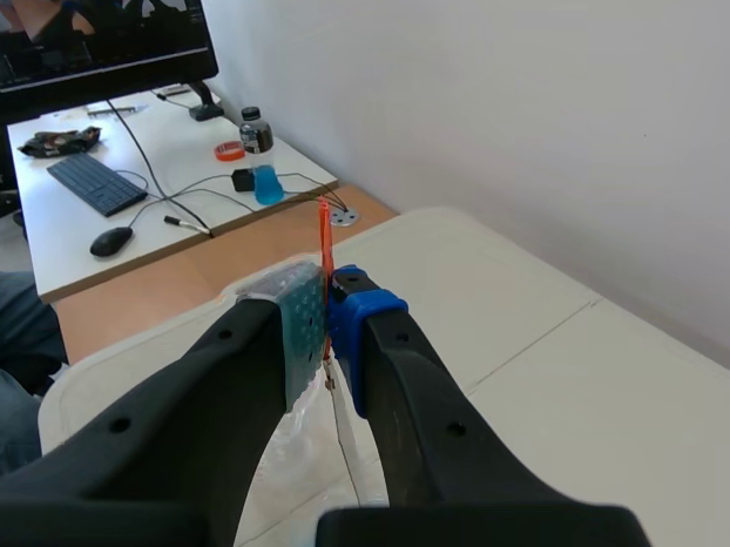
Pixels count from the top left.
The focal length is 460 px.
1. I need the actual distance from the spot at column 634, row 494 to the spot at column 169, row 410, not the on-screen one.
I get 16.0 inches.
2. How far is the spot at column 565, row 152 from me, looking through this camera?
About 25.4 inches from the camera.
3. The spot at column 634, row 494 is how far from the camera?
Looks like 14.0 inches.
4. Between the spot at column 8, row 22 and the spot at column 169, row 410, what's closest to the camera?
The spot at column 169, row 410 is closer to the camera.
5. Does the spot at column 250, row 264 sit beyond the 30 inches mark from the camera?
yes
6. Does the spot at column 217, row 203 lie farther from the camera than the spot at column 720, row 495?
yes
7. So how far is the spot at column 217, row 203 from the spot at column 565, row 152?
Straight line: 31.7 inches.
